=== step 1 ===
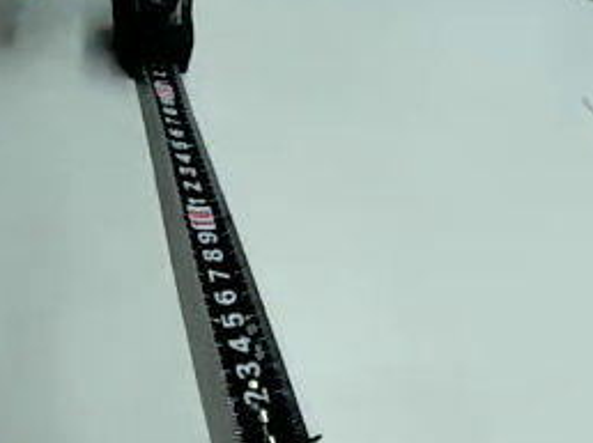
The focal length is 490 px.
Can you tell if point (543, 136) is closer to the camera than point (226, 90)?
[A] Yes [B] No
B
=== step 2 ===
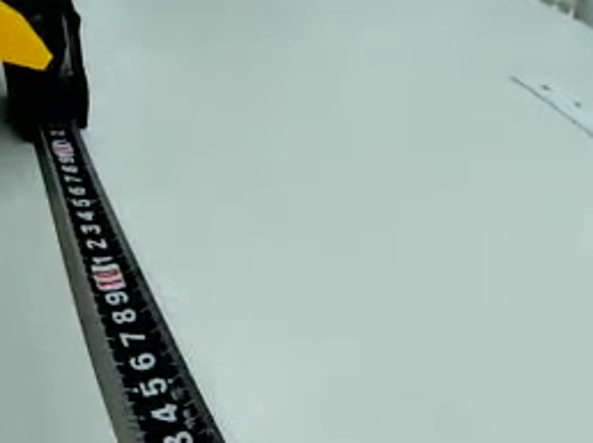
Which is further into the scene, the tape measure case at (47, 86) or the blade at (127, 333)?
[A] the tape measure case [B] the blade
A
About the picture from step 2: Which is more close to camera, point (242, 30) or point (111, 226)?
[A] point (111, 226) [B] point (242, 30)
A
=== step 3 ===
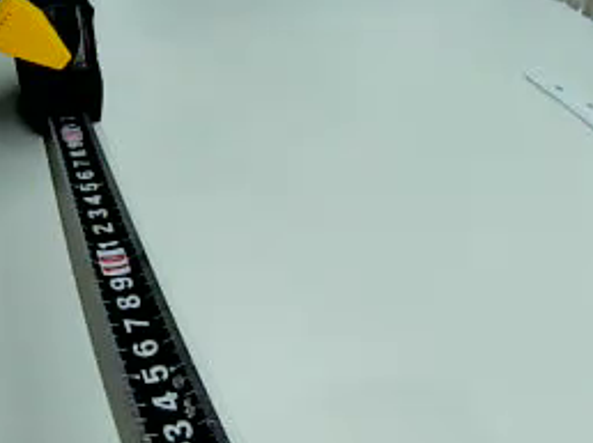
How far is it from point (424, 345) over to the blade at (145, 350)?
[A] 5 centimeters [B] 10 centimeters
B
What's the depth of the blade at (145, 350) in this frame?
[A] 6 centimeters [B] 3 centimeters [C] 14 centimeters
C
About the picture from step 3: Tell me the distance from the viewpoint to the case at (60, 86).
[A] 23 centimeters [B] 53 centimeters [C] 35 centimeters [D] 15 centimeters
A
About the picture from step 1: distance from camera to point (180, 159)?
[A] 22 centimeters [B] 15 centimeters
A
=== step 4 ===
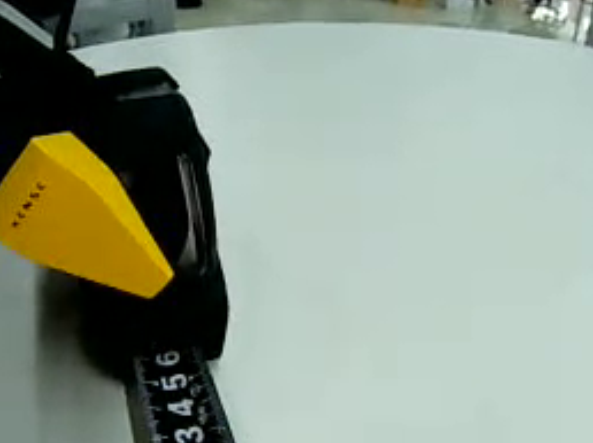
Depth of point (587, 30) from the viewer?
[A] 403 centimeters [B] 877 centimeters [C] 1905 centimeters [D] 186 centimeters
A
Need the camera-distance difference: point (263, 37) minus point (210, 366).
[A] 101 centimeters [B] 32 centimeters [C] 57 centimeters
B
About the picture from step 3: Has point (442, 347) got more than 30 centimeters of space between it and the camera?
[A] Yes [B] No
B
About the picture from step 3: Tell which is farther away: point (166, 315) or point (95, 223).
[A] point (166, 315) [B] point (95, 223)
B
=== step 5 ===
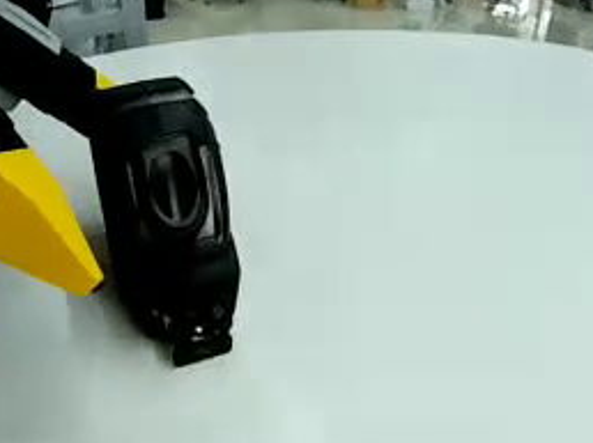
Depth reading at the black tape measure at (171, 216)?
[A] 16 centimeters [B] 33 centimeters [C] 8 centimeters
A
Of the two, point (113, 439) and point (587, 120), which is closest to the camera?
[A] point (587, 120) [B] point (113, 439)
B
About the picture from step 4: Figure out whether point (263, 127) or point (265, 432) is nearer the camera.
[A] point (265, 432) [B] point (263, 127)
A
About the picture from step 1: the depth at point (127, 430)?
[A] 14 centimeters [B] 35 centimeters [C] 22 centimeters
A
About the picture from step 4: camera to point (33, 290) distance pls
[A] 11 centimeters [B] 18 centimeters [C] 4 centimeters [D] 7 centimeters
B
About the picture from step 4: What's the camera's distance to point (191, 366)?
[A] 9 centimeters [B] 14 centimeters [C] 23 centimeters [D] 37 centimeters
B
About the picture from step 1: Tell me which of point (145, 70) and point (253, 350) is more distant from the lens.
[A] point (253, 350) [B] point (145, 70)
B
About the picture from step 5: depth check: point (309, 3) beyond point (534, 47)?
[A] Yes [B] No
A
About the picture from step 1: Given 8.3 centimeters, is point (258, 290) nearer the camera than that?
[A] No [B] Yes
A
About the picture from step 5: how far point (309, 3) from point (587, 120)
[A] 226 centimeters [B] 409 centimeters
B
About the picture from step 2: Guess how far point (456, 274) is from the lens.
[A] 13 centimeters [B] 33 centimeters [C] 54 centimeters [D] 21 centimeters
D
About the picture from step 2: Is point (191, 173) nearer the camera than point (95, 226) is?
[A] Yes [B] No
B
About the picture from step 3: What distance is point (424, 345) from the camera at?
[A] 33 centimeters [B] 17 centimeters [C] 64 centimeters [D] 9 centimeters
B
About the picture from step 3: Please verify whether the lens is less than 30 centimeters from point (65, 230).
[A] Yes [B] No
A
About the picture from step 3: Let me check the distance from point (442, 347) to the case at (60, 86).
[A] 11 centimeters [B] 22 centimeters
B
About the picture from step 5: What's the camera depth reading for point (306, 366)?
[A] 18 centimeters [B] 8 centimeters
A
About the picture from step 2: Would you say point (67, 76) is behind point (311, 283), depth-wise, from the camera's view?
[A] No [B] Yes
B
